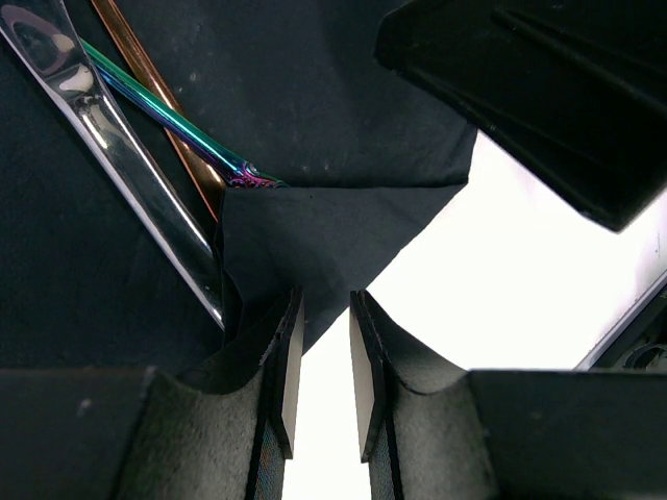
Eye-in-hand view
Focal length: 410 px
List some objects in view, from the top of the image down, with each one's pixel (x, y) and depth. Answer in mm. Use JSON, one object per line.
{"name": "iridescent metal utensil", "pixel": [42, 33], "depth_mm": 98}
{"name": "black cloth", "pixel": [296, 89], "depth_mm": 138}
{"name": "black plastic part", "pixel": [575, 91], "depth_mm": 87}
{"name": "iridescent metal utensil", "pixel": [237, 171], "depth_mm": 128}
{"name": "iridescent metal utensil", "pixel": [208, 182], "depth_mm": 126}

